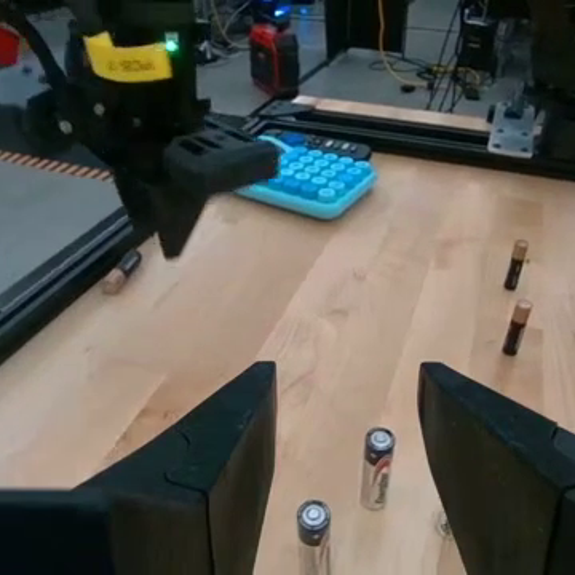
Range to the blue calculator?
roughly 20.4 inches
